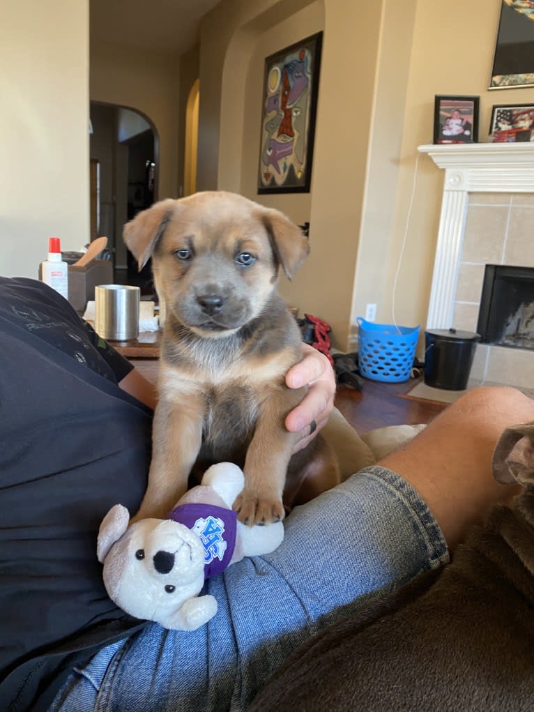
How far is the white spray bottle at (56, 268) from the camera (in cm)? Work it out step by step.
Opposite edges: (57, 237), (59, 293)
Physical size: about 19.9 cm
Apparent size = sqrt((59 - 57)^2 + (293 - 237)^2) = 56 px
Focal length: about 550 px
Depth = focal length * physical size / apparent size = 550 * 19.9 / 56 = 195.4 cm
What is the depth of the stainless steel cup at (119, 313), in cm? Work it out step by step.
Opposite edges: (117, 284), (117, 341)
Physical size: about 18.5 cm
Apparent size = 341 - 284 = 57 px
Depth = focal length * physical size / apparent size = 550 * 18.5 / 57 = 178.5 cm
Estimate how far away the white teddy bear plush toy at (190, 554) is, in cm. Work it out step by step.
Opposite edges: (104, 587), (244, 478)
Physical size: about 23.0 cm
Apparent size = sqrt((244 - 104)^2 + (587 - 478)^2) = 177 px
Depth = focal length * physical size / apparent size = 550 * 23.0 / 177 = 71.5 cm
